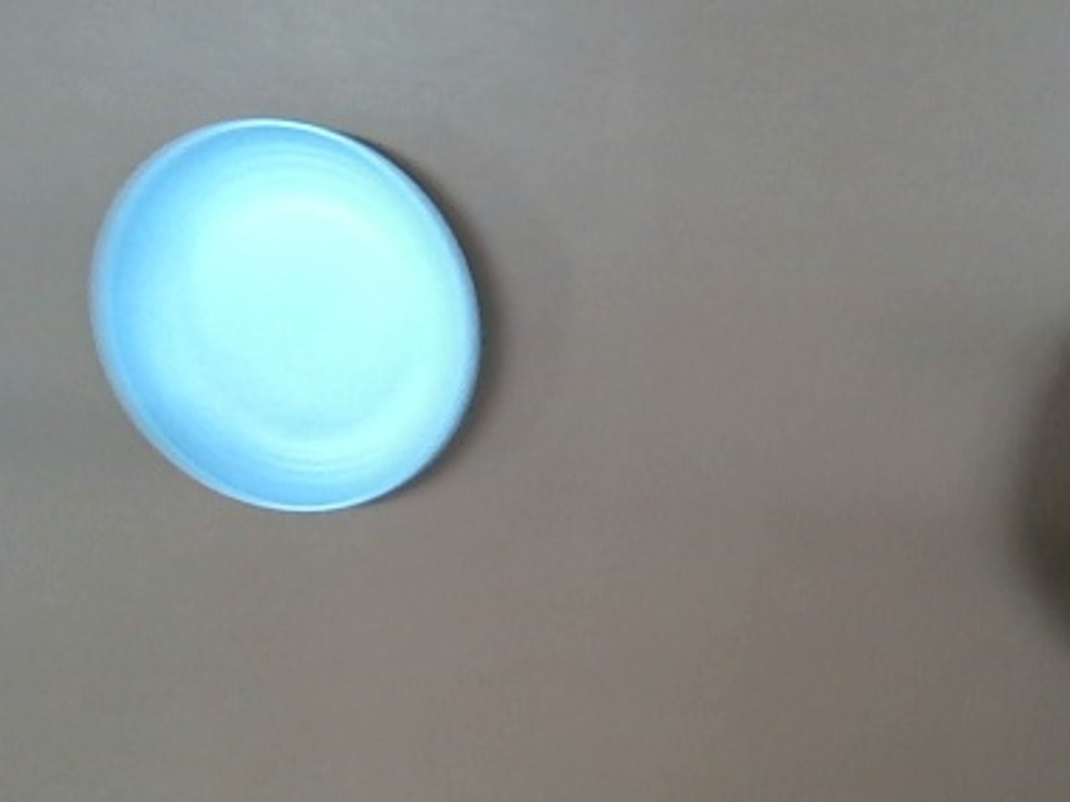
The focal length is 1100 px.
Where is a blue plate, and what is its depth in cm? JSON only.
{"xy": [286, 300], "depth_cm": 57.0}
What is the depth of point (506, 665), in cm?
62.9
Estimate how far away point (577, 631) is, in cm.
61.8
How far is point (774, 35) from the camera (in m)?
0.52
